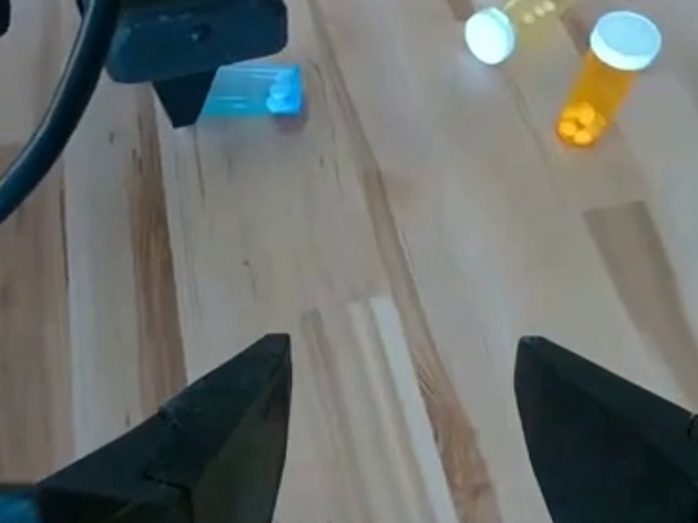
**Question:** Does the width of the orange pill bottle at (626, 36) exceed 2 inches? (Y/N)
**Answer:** N

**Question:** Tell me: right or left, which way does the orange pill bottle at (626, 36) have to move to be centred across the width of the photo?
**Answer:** left

